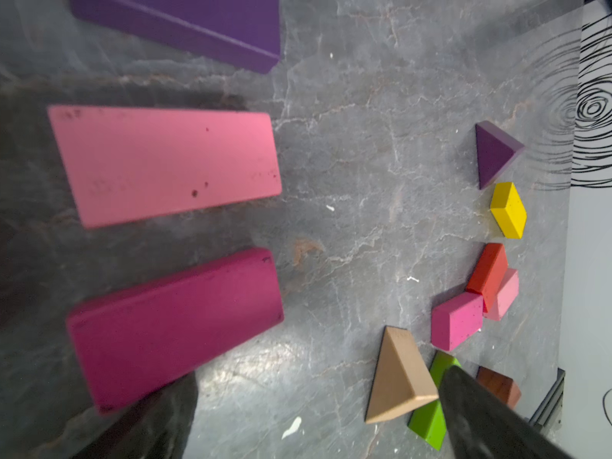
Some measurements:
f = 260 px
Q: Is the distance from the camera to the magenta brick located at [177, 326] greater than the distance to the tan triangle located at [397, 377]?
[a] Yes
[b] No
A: b
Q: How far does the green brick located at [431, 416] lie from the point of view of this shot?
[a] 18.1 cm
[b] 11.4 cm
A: a
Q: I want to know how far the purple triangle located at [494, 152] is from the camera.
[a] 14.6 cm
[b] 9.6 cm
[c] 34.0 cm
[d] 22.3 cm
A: d
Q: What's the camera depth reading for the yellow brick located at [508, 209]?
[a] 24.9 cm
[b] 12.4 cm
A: a
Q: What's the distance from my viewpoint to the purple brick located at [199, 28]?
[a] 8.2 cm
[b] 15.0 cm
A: a
